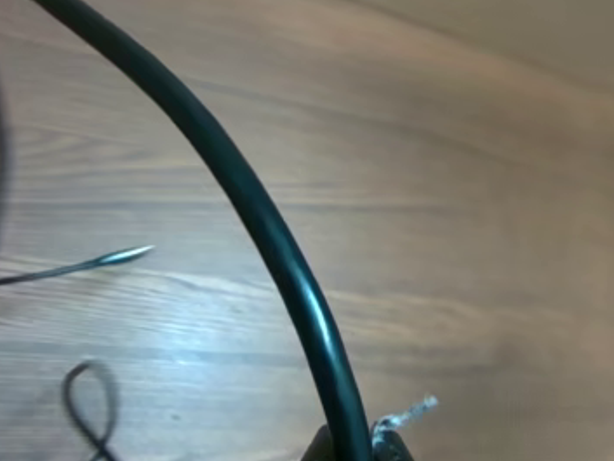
**Question:** Who's farther from the camera here, the spot at pixel <181, 287> or the spot at pixel <442, 9>? Answer in a sentence.
**Answer:** From the camera's viewpoint, the farther of the spot at pixel <181, 287> and the spot at pixel <442, 9> is the spot at pixel <442, 9>.

**Question:** Estimate how far from the lens the spot at pixel <228, 218> is. Use centimeters. Answer in a sentence.
**Answer:** The z-distance from the camera to the spot at pixel <228, 218> is 58.7 centimeters.

**Question:** Distance of the spot at pixel <442, 53> from the lens in centimeters? Answer in a sentence.
**Answer:** The estimated depth of the spot at pixel <442, 53> from the camera is 76.2 centimeters.

**Question:** So how far away from us is the spot at pixel <573, 159> in this picture in centimeters? Answer in a sentence.
**Answer:** Looking through the camera, the spot at pixel <573, 159> is about 79.8 centimeters away.

**Question:** camera to the spot at pixel <284, 460> distance pls
Use centimeters. Answer in a sentence.
**Answer:** The camera sees the spot at pixel <284, 460> at a depth of 53.5 centimeters.

**Question:** If I'm looking through this camera, how far away is the spot at pixel <28, 93> in centimeters? Answer in a sentence.
**Answer:** From the lens, the spot at pixel <28, 93> is about 55.5 centimeters away.

**Question:** I'd like to know the distance between the spot at pixel <442, 9> and the spot at pixel <442, 53>. Use centimeters. Reply in plain English.
**Answer:** Straight-line distance, the spot at pixel <442, 9> to the spot at pixel <442, 53>: 5.6 centimeters.

